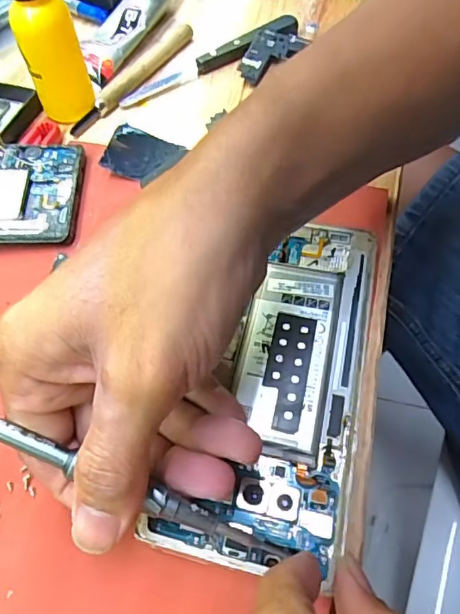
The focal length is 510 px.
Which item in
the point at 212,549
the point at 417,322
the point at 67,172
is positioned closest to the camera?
the point at 212,549

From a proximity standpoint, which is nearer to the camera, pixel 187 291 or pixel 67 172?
pixel 187 291

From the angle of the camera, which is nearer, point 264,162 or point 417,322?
point 264,162

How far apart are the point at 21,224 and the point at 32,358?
0.448ft

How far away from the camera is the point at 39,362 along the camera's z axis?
0.15 metres

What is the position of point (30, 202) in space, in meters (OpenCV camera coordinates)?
(-0.110, -0.058, 0.278)

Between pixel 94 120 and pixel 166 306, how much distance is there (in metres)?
0.24

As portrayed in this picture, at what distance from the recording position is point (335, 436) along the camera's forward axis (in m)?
0.20

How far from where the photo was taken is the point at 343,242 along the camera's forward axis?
0.838 feet

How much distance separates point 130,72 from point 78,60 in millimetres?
49

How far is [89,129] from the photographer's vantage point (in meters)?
0.33

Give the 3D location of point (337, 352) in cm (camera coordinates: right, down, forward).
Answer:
(4.6, 1.9, 22.2)

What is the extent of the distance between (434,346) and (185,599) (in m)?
0.32

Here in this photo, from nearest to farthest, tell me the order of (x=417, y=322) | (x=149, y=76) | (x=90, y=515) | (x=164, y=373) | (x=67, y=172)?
(x=164, y=373), (x=90, y=515), (x=67, y=172), (x=149, y=76), (x=417, y=322)

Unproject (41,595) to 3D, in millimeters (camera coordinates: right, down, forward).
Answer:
(-67, 101, 182)

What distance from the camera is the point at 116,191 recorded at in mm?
285

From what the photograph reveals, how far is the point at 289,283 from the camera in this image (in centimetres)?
23.9

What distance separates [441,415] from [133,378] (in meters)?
0.36

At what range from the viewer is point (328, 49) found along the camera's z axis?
0.17 metres

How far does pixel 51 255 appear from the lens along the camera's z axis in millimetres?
261

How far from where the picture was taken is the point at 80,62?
0.30 m

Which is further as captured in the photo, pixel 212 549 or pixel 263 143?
pixel 212 549

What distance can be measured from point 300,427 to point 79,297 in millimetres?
104
